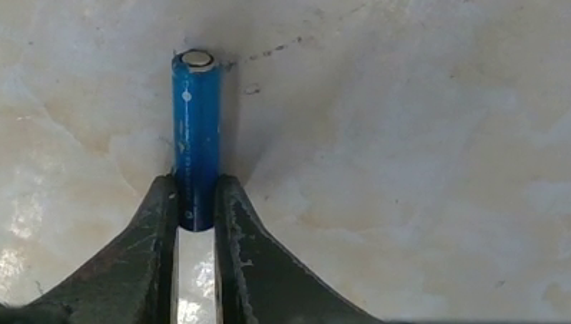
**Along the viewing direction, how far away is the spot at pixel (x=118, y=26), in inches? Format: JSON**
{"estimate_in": 5.0}

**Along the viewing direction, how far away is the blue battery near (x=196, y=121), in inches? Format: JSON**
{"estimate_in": 5.1}

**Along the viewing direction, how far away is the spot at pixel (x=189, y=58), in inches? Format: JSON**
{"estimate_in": 5.0}

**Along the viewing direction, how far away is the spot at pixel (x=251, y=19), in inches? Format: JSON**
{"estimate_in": 5.0}

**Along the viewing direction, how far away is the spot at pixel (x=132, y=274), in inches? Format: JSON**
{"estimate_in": 3.4}

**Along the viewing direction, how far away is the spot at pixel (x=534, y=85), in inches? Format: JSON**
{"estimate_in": 5.5}

